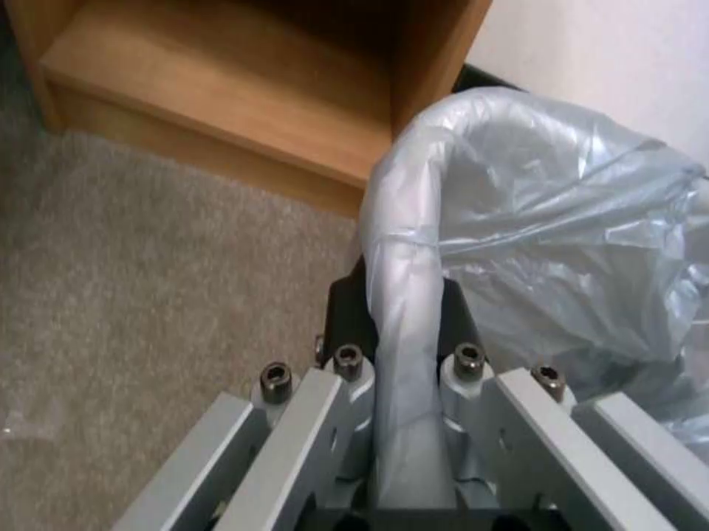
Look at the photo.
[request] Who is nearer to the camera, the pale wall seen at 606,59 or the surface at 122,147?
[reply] The surface at 122,147
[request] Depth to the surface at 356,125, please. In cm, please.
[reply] Approximately 45.7 cm
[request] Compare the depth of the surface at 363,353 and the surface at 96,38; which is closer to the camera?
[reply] The surface at 363,353
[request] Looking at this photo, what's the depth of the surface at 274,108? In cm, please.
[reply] Approximately 42.3 cm
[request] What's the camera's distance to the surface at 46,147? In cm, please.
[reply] Approximately 38.5 cm
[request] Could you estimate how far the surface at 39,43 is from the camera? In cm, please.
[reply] Approximately 34.3 cm
